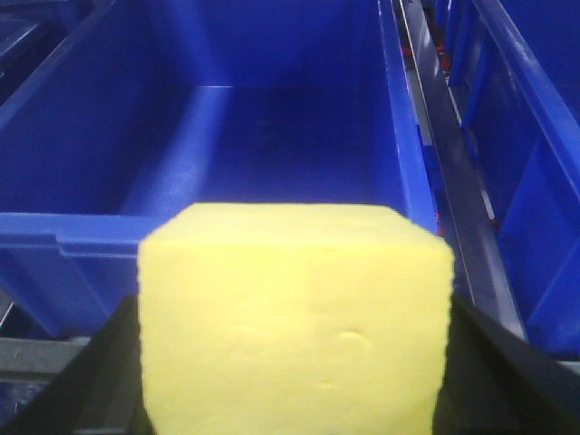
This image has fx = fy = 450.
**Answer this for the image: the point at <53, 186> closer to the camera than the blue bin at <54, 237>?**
nope

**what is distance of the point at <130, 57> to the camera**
57.1 cm

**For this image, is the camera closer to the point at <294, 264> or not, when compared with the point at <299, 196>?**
yep

